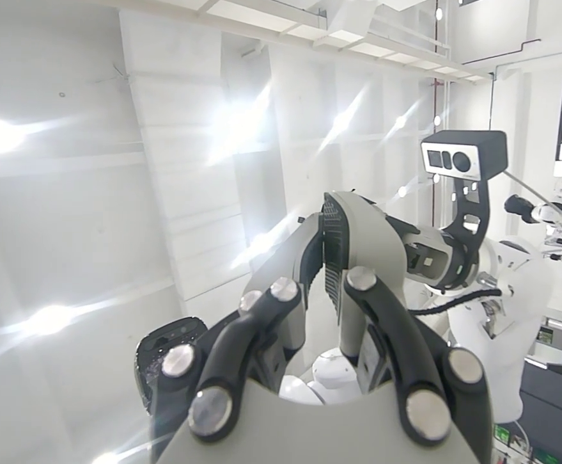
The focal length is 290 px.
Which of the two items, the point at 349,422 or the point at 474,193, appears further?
the point at 474,193

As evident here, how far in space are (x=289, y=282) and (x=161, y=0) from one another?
2.699 m

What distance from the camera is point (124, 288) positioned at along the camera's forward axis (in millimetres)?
2890

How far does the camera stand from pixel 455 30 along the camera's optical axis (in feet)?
15.606

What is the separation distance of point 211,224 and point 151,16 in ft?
5.840

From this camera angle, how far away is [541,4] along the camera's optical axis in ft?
12.588

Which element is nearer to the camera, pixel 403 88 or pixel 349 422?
pixel 349 422

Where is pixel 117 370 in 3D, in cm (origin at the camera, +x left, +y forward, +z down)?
(148.3, 305.3, 126.8)

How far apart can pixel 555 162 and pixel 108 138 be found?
6477 mm

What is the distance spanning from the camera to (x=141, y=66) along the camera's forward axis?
7.782 feet

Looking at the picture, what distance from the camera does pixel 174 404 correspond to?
0.250 feet

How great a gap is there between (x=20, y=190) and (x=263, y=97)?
220.1 cm

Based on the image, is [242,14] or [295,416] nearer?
[295,416]

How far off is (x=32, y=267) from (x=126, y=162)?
1.020 meters

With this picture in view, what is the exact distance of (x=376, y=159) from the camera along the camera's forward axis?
4653mm

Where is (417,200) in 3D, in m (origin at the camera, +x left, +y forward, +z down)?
(-2.982, 5.729, -0.704)

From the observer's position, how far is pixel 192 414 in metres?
0.067

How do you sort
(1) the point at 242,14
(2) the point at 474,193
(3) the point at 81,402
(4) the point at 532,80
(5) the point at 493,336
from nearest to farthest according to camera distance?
(2) the point at 474,193, (5) the point at 493,336, (1) the point at 242,14, (3) the point at 81,402, (4) the point at 532,80

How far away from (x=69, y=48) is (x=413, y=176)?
5423 millimetres

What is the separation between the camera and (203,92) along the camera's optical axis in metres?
2.714

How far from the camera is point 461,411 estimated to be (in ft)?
0.210

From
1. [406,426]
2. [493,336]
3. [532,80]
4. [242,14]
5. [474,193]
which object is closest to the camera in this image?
[406,426]

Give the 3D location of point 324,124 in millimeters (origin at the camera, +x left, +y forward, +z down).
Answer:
(-635, 3829, -1518)
